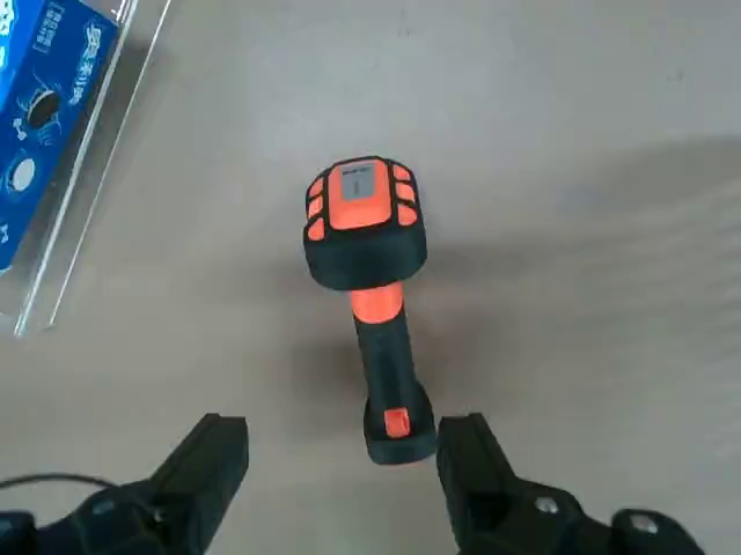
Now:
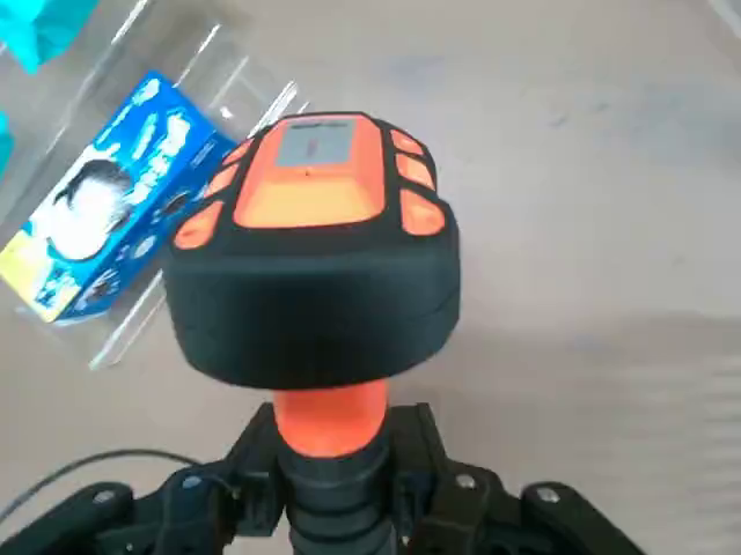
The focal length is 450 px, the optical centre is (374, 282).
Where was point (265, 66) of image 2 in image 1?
out of view
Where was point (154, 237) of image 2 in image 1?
[30, 163]
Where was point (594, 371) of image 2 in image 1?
[590, 229]
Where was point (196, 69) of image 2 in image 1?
out of view
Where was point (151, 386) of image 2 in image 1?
[97, 343]
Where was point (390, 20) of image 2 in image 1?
out of view
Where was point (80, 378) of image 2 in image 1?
[14, 350]
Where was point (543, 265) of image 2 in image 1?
[517, 114]
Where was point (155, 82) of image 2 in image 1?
out of view
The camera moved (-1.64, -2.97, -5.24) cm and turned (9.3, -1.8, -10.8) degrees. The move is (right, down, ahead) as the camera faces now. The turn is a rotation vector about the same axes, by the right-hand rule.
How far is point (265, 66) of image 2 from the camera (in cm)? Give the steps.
In image 1: out of view, so can't triangulate
Depth ~ 36.4 cm
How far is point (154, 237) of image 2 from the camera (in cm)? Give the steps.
In image 1: (30, 163)
Lens distortion: small
Without the rotation = (30, 163) rotated by (-9.3, 1.8, 10.8) degrees = (84, 183)
Disparity in x = 84 - 154 = -70 px
Pixels from centre = 84 - 374 = -290 px
Depth = (focal length * move right - pixels from centre * move ahead) / disparity = (450 * (-1.64) - (-290) * (-5.24)) / (-70) = (-738 - 1519.6) / (-70) = -2257.6 / (-70) = 32.3 cm
